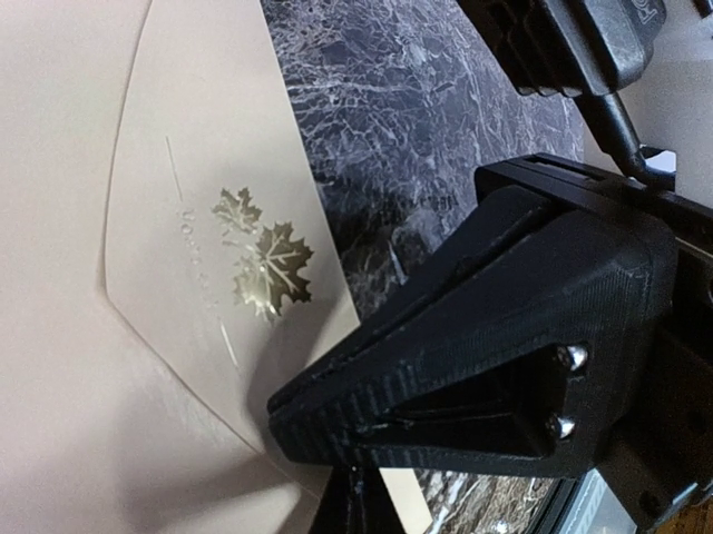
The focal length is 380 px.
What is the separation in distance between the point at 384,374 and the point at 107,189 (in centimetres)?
6.6

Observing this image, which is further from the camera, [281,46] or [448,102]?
[448,102]

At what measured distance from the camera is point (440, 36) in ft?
0.52

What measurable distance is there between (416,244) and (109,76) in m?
0.10

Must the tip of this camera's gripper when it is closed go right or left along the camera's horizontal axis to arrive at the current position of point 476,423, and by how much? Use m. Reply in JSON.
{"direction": "right", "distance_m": 0.029}

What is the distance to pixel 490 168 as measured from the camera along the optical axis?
0.339 ft

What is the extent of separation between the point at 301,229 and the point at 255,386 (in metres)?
0.04

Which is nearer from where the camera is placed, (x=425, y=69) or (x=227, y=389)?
(x=227, y=389)

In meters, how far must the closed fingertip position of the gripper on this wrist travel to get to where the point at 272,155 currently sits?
0.09

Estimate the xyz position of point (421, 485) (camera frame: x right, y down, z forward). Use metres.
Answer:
(0.026, 0.075, 0.116)

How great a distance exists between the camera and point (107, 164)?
6.7 centimetres

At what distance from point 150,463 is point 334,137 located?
0.10 meters

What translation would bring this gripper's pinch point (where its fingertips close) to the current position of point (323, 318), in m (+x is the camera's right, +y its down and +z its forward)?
(-0.008, -0.041, 0.006)

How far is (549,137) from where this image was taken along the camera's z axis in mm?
227

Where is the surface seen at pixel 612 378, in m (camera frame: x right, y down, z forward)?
(0.051, 0.021, 0.059)

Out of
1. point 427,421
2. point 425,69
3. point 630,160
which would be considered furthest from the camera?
point 425,69

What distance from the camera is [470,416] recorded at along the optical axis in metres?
0.09

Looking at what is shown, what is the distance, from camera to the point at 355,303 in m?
0.11

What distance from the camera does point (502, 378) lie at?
93 mm

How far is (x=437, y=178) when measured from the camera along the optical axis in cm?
13.7

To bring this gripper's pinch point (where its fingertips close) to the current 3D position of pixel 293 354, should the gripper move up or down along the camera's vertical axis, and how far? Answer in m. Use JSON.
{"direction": "up", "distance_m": 0.033}

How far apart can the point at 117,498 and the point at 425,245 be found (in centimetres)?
11.6

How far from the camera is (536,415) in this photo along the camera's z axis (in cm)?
7.9

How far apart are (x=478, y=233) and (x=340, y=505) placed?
6.5 cm

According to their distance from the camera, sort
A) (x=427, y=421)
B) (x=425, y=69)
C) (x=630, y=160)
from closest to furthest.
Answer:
1. (x=630, y=160)
2. (x=427, y=421)
3. (x=425, y=69)

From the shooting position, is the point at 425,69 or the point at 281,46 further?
the point at 425,69

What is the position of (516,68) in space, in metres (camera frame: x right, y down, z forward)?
(0.034, -0.040, 0.064)
